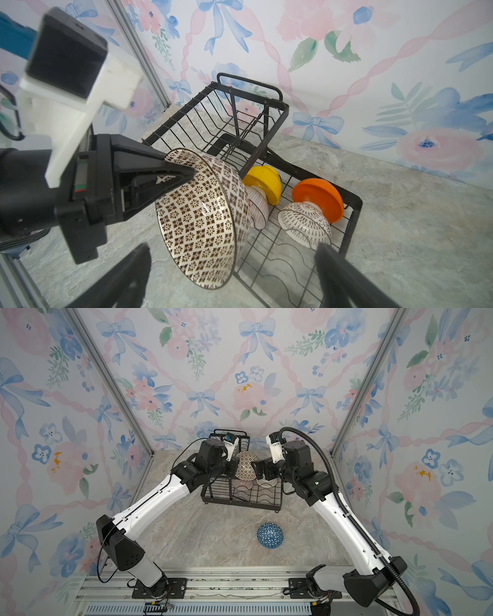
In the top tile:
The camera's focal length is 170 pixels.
So if I just push forward from here, do I pass within 50 mm of the mosaic bowl seen at column 202, row 220? Reply YES or NO. NO
Give me the range from the camera to the mosaic bowl seen at column 202, row 220. 202 mm
